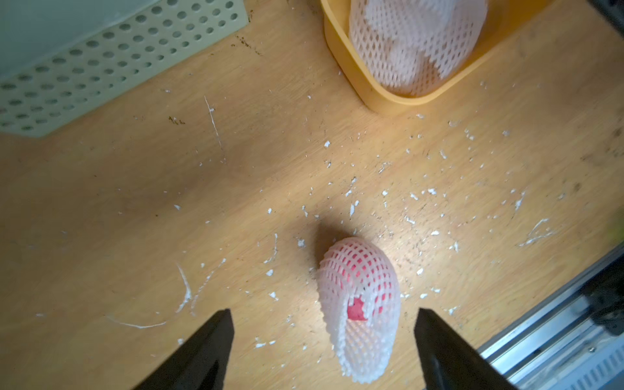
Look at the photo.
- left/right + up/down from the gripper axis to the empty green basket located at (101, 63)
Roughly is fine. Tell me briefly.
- It's 20 cm to the left and 10 cm up.
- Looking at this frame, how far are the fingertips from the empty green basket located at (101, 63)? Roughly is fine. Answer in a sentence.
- Distance from the claw tips to the empty green basket located at (101, 63) is estimated at 28 cm.
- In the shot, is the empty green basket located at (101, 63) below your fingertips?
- No.
